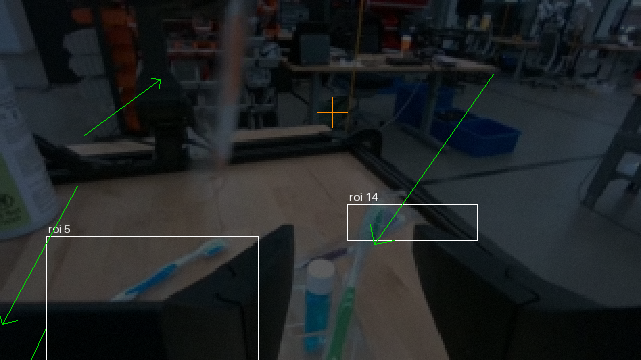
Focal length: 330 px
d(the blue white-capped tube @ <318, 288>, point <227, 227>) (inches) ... 9.7
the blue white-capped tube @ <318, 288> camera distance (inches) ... 10.2
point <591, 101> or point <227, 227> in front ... point <227, 227>
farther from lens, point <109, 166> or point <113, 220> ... point <109, 166>
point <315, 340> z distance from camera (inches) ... 11.5
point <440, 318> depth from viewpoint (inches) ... 3.4
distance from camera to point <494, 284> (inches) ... 2.5
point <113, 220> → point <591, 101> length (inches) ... 249.8
